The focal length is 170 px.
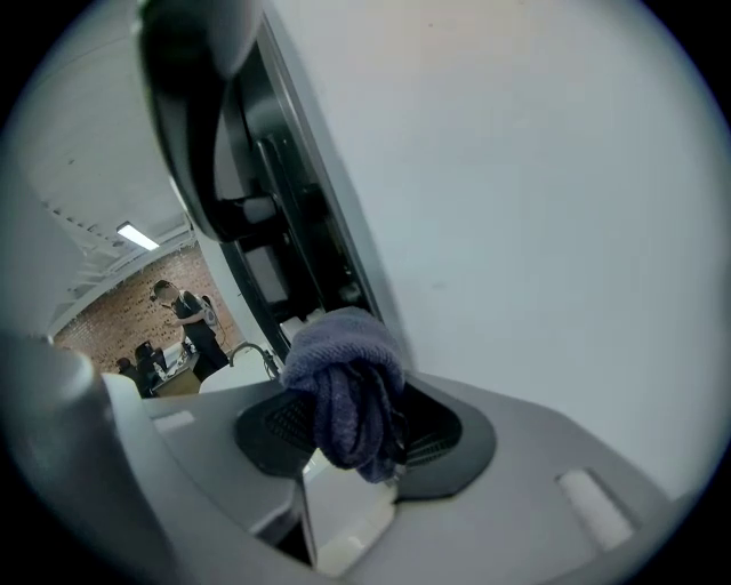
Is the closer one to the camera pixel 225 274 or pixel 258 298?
pixel 258 298

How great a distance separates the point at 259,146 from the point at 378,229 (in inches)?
3.90

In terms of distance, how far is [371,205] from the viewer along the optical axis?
0.08 m

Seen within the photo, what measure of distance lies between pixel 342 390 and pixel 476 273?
0.264 ft

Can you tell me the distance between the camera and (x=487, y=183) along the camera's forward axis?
0.148 ft

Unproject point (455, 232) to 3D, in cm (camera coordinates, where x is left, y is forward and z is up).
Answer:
(-3.5, 6.1, 2.1)

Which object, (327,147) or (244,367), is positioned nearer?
(327,147)

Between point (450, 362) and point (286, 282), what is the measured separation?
0.437ft

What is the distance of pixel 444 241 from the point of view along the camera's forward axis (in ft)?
0.21

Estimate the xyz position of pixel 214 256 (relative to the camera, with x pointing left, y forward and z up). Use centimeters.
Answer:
(208.9, 191.5, 42.2)

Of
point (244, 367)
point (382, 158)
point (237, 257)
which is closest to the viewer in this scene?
point (382, 158)

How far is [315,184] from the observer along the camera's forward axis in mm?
86

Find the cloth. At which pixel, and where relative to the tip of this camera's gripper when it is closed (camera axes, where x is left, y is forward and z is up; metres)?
[344, 394], offset (0.003, -0.030, 0.000)

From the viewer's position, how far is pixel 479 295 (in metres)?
0.07

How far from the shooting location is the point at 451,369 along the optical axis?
9.2cm

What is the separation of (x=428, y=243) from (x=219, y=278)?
2.78 m

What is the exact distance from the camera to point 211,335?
5.205 ft

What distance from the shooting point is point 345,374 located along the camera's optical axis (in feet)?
0.26
